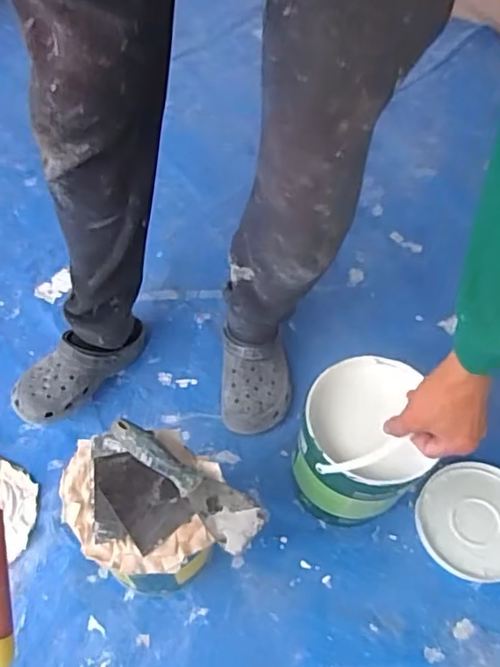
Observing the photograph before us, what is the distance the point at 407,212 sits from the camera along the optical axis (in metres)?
1.177

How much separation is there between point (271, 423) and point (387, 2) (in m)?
0.585

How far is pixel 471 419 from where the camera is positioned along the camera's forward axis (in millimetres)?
585

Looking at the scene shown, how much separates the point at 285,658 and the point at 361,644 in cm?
10.4

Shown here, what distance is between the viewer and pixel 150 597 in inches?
31.24

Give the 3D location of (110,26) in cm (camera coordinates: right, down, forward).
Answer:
(-13.0, -27.0, 57.9)

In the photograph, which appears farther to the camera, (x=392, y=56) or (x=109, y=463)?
(x=109, y=463)

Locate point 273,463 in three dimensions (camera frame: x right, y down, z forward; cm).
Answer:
(3.2, 20.3, 91.9)

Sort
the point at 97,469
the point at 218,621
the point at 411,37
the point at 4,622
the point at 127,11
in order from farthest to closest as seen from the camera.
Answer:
the point at 218,621
the point at 97,469
the point at 127,11
the point at 411,37
the point at 4,622

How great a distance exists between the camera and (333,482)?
768mm

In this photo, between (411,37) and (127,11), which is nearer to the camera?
(411,37)

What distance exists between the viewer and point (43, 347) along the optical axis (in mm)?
1029

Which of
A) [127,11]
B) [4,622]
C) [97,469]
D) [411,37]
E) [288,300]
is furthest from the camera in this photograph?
[288,300]

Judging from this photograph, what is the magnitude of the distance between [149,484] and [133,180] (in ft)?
1.193

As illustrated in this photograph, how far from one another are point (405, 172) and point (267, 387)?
1.701 ft

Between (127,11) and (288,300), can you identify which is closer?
(127,11)

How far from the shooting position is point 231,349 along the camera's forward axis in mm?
947

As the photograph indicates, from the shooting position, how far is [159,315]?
3.404ft

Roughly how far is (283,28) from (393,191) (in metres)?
0.692

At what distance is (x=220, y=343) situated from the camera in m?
1.018

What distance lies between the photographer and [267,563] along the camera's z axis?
32.94 inches

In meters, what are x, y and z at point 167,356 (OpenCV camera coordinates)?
(-0.141, 0.043, 1.004)

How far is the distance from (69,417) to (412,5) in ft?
2.266
